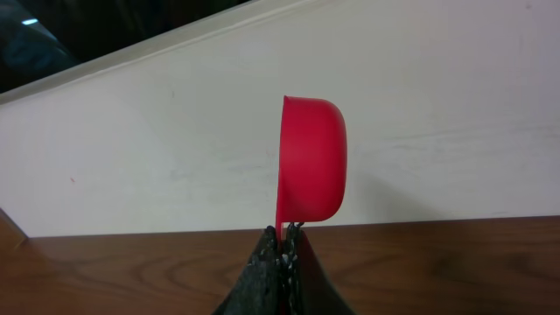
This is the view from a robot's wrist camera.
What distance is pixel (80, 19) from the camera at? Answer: 62.2cm.
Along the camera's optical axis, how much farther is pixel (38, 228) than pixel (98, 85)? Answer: 30.1cm.
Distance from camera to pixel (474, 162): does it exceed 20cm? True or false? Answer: True.
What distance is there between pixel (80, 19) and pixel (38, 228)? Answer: 57.5cm.
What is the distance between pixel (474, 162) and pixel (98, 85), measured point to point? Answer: 59.6cm.
